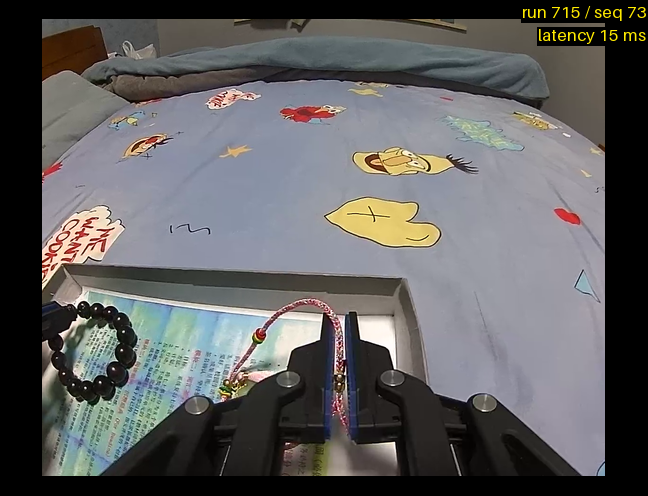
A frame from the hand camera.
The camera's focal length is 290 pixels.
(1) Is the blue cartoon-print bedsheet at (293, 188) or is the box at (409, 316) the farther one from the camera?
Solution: the blue cartoon-print bedsheet
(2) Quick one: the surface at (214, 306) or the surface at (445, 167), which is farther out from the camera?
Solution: the surface at (445, 167)
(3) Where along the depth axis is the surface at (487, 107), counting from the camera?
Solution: roughly 616 millimetres
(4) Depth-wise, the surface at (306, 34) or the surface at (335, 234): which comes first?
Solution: the surface at (335, 234)
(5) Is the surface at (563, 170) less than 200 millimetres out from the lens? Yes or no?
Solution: no
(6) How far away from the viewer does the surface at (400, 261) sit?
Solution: roughly 215 millimetres
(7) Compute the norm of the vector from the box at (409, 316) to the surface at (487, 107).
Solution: roughly 733 millimetres
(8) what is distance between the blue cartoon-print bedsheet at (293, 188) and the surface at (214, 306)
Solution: roughly 165 millimetres
